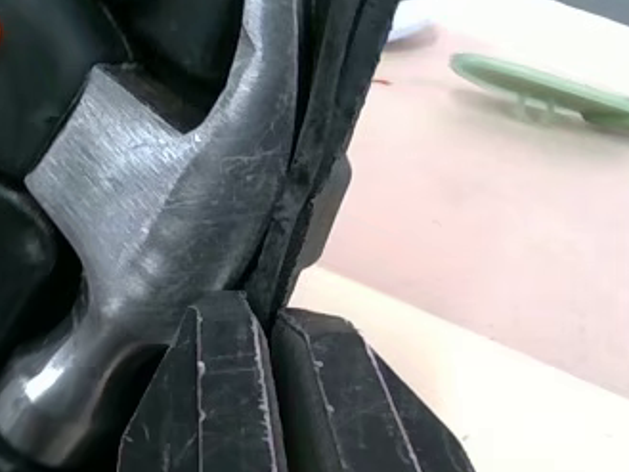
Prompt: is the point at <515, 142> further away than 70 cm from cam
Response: nope

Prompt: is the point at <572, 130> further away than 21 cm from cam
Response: yep

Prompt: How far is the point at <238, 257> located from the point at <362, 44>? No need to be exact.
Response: It comes to 3 cm.

